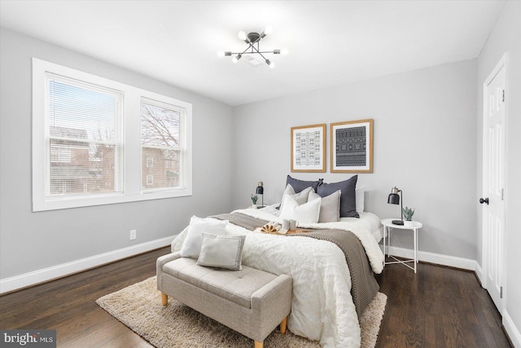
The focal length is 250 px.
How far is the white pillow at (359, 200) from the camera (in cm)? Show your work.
Edges: (360, 187), (360, 215)
Physical span ≈ 38.3 cm
Apparent span = 215 − 187 = 28 px
Distance = focal length × physical span ÷ apparent span = 250 × 38.3 ÷ 28 = 342.0 cm
